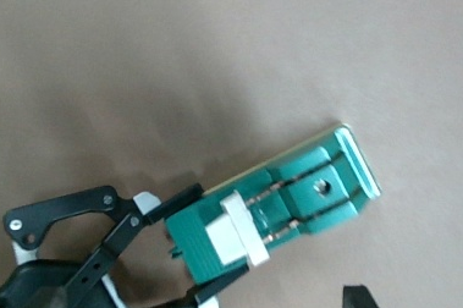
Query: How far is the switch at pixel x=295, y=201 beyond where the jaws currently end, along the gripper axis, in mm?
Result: 87 millimetres.
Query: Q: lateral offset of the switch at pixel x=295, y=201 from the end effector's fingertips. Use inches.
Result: 1.7 inches to the right.
